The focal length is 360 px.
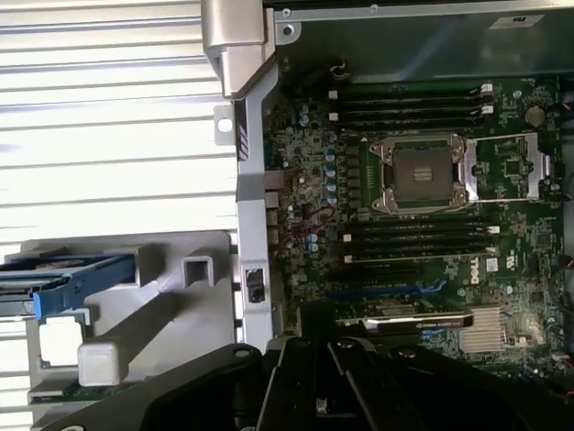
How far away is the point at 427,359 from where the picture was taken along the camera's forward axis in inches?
4.39

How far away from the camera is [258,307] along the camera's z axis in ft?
0.69

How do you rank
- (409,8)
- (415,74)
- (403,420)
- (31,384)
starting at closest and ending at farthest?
(403,420)
(409,8)
(415,74)
(31,384)

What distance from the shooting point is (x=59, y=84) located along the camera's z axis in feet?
1.23

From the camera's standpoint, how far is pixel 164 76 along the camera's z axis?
0.37 meters

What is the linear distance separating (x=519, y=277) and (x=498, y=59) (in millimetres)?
210

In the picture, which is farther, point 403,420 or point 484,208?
point 484,208

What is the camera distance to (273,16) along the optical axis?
20.6 centimetres

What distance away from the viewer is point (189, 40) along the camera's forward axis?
1.218 feet

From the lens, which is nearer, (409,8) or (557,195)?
(409,8)

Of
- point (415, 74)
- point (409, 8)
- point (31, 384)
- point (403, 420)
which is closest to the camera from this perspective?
point (403, 420)

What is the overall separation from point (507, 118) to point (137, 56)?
0.38m

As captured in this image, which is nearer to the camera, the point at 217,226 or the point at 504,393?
the point at 504,393

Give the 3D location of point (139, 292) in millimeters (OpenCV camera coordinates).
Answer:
(-153, 81, 376)

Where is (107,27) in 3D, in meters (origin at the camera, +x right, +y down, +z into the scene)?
(-0.185, -0.193, 0.372)

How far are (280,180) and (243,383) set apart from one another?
0.767 ft

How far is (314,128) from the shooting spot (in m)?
0.35

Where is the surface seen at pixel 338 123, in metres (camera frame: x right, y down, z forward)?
(0.050, -0.089, 0.350)

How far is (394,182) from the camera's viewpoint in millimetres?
353

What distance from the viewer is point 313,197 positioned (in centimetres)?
35.5

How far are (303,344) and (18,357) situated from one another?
40.9 cm

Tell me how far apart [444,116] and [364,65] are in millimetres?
100

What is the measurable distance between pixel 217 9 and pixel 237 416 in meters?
0.20
